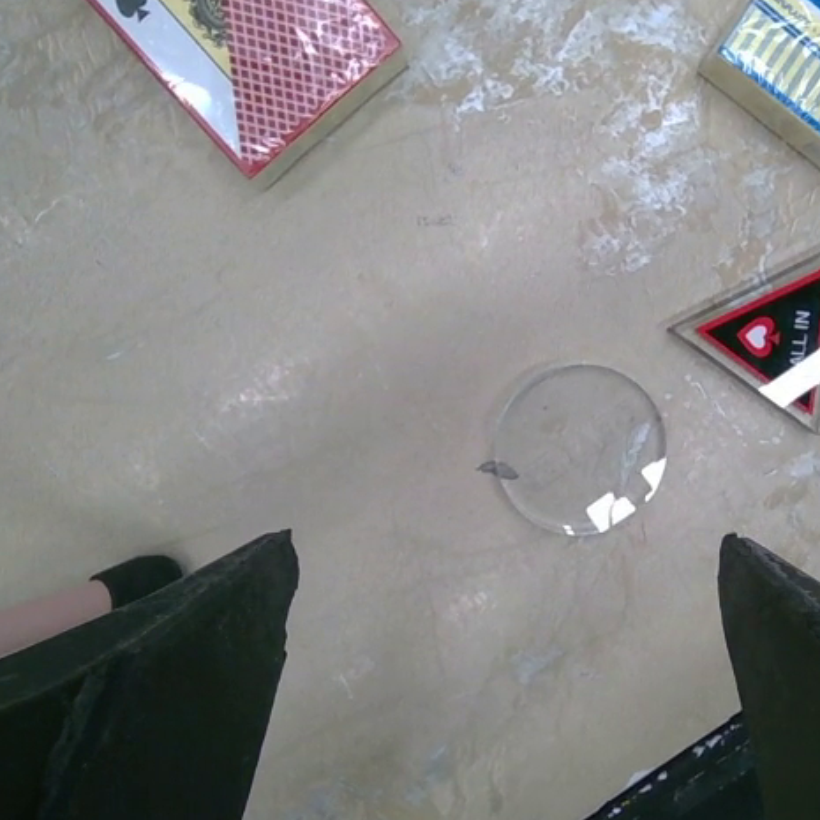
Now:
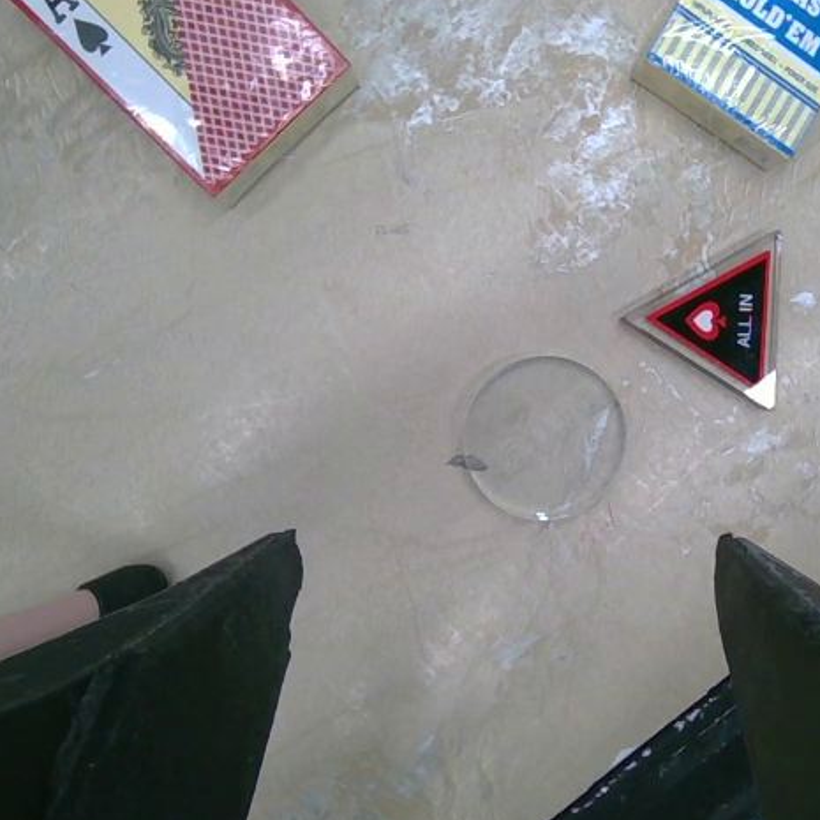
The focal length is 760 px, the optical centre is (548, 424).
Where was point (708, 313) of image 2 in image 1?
[761, 328]
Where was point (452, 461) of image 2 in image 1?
[482, 467]
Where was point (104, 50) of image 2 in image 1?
[142, 15]
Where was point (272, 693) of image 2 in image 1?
on the gripper
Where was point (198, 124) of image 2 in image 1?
[237, 100]
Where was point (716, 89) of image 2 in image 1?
[790, 90]
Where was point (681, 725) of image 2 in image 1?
[700, 751]
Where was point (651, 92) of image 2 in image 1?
[718, 89]
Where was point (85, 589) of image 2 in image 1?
[97, 580]
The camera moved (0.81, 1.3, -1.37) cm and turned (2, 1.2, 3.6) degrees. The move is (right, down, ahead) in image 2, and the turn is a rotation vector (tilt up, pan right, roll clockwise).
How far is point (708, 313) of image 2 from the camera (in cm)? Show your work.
In image 1: (761, 328)
Lens distortion: small
With the camera's turn undone = (761, 328) rotated by (-2, -1.2, -3.6) degrees = (738, 343)
Parallax in x = 738 - 708 = 30 px
Pixels from centre = 738 - 548 = 190 px
Depth = (focal length * move right - pixels from centre * move ahead) / parallax = (760 * 0.81 - 190 * (-1.37)) / 30 = (615.6 - (-260.3)) / 30 = 875.9 / 30 = 29.2 cm
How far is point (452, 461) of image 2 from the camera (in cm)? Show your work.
In image 1: (482, 467)
Lens distortion: small
With the camera's turn undone = (482, 467) rotated by (-2, -1.2, -3.6) degrees = (469, 498)
Parallax in y = 498 - 461 = 37 px
Pixels from centre = 498 - 424 = 74 px
Depth = (focal length * move down - pixels from centre * move ahead) / parallax = (760 * 1.3 - 74 * (-1.37)) / 37 = (988 - (-101.38)) / 37 = 1089.38 / 37 = 29.4 cm
